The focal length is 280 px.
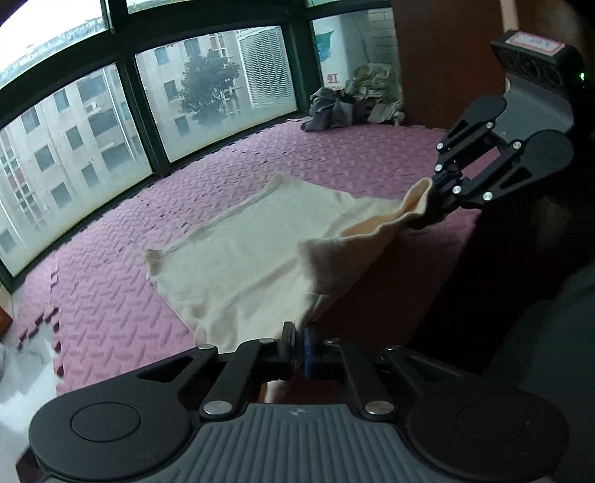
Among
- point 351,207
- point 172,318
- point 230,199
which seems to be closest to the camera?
point 172,318

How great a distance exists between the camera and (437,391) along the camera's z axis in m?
0.062

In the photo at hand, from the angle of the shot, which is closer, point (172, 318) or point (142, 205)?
point (172, 318)

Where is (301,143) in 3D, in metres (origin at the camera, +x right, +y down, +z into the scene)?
(0.005, -0.304, 0.665)

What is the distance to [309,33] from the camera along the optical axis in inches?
31.47

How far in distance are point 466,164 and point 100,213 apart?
81.9cm

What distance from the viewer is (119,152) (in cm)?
62.1

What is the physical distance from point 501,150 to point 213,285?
321 millimetres

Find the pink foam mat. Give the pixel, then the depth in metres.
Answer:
(111, 297), 0.333 metres

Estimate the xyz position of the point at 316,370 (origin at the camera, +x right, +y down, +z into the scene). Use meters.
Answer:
(0.007, 0.041, 0.099)

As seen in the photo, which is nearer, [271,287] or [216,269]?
[271,287]

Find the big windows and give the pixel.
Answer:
(93, 123)

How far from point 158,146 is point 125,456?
0.820 m

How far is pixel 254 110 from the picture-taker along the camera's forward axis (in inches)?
34.51

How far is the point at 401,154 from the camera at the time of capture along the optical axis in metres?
0.504

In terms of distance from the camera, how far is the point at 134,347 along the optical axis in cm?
25.4

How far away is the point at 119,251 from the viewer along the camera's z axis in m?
0.430

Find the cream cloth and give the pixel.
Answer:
(260, 256)

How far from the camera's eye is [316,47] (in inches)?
33.27

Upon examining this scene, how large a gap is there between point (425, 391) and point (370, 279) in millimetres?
209
